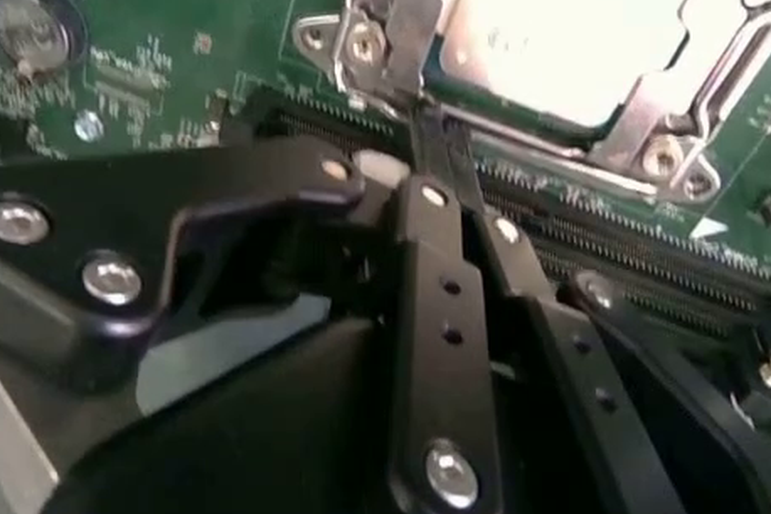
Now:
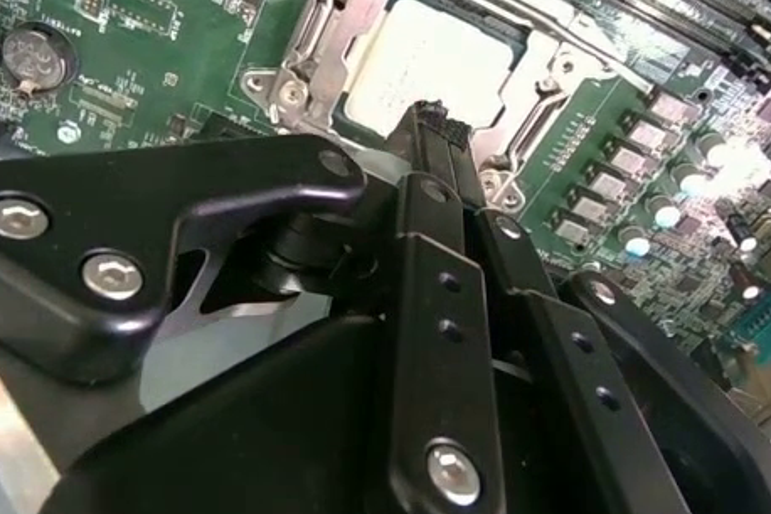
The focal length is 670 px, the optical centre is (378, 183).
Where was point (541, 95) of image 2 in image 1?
[748, 11]
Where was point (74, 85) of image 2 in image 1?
[87, 63]
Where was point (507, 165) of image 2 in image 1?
[692, 129]
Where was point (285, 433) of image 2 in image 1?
on the gripper
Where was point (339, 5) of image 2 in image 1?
out of view
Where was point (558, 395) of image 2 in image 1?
on the gripper
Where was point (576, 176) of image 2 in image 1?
out of view
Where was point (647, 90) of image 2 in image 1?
out of view
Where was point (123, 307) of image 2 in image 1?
on the gripper
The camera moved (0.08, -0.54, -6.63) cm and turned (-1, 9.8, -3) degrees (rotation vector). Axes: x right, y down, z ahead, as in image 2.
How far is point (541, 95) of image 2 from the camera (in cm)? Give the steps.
Same point in image 1: (748, 11)
Lens distortion: small
With the camera's turn undone = (748, 11) rotated by (1, -9.8, 3) degrees = (619, 27)
Parallax in x = 619 - 541 = 78 px
Pixels from centre = 619 - 378 = 241 px
Depth = (focal length * move right - pixels from centre * move ahead) / parallax = (670 * 0.08 - 241 * (-6.63)) / 78 = (53.6 - (-1597.83)) / 78 = 1651.43 / 78 = 21.2 cm
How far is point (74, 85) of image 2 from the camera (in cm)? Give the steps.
Same point in image 1: (87, 63)
Lens distortion: small
With the camera's turn undone = (87, 63) rotated by (1, -9.8, 3) degrees = (-55, 19)
Parallax in x = -55 - 74 = -129 px
Pixels from centre = -55 - 378 = -433 px
Depth = (focal length * move right - pixels from centre * move ahead) / parallax = (670 * 0.08 - (-433) * (-6.63)) / (-129) = (53.6 - 2870.79) / (-129) = -2817.19 / (-129) = 21.8 cm
